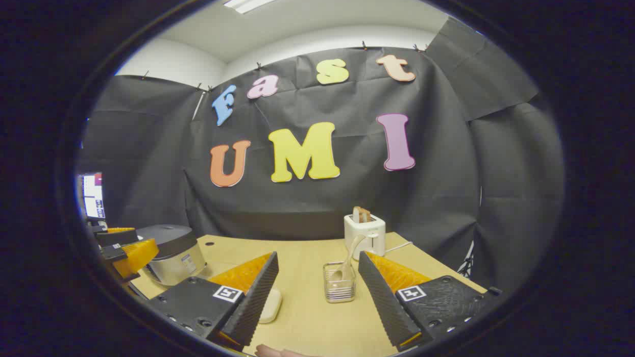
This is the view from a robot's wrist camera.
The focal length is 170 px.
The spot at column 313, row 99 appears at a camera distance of 82.8 cm.
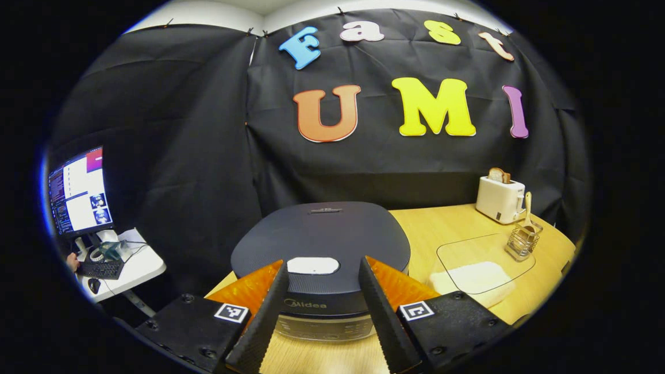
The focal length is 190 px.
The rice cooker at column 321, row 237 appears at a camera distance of 19.1 cm.
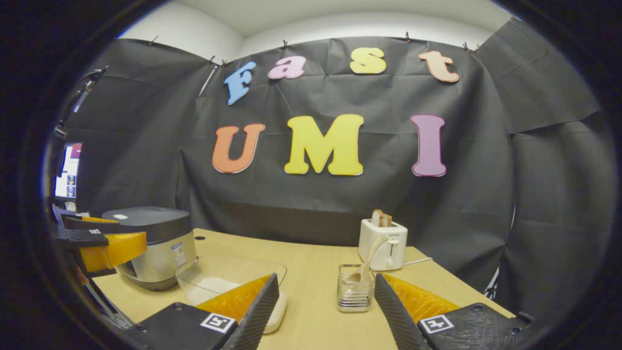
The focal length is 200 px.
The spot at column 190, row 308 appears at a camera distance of 5.9 cm.
